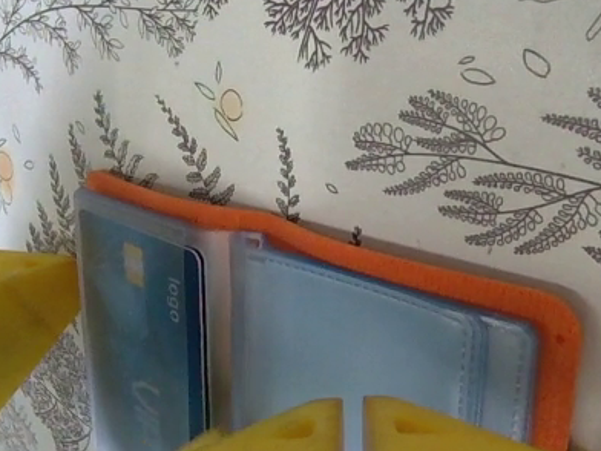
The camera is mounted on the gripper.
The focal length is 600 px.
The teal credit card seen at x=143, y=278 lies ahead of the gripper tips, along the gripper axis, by 6cm.
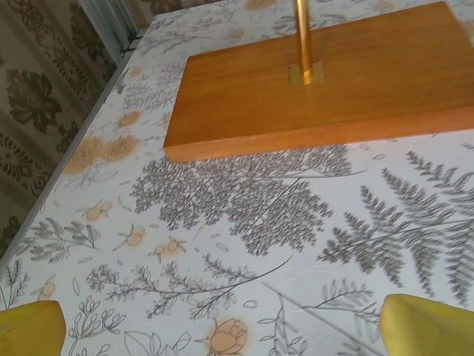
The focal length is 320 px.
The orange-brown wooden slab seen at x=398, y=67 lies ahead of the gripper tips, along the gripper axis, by 16cm.
